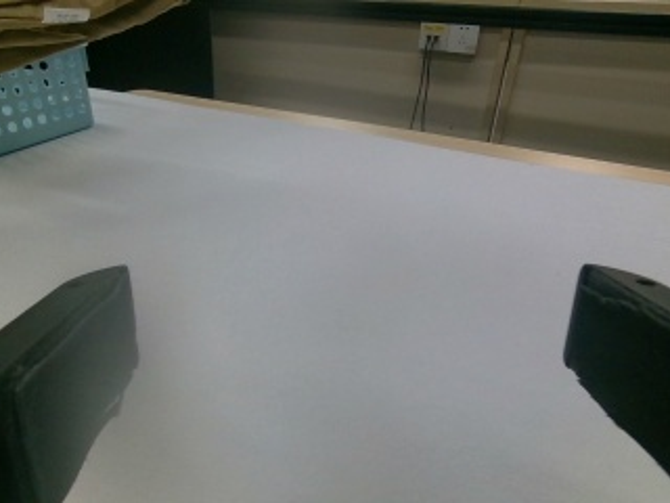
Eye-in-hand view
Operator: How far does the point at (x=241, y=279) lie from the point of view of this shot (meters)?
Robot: about 0.254 meters
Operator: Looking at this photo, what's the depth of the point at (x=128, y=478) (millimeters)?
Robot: about 156 millimeters
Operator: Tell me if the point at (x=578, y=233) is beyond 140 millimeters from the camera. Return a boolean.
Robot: true
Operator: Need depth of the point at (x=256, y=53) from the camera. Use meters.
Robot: about 1.600 meters
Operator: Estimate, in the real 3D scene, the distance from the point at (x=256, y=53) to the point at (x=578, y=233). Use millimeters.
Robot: about 1530 millimeters
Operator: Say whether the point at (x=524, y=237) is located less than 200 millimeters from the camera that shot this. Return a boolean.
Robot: false
